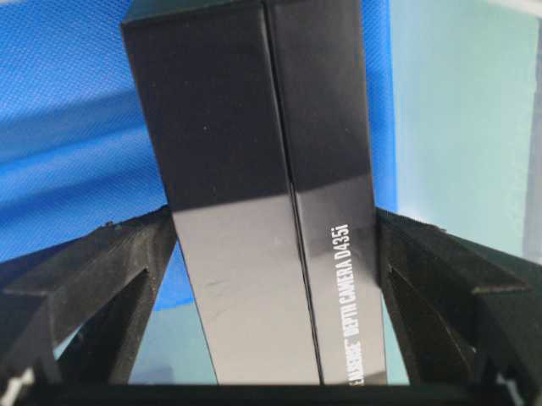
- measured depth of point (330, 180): 133 millimetres.
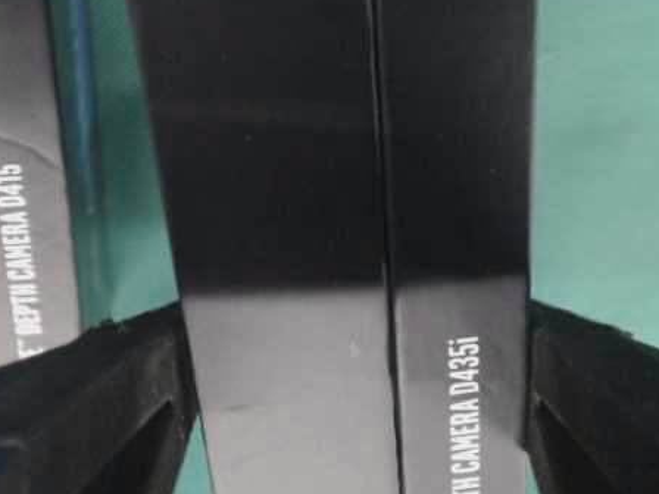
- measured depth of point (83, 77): 212 millimetres.
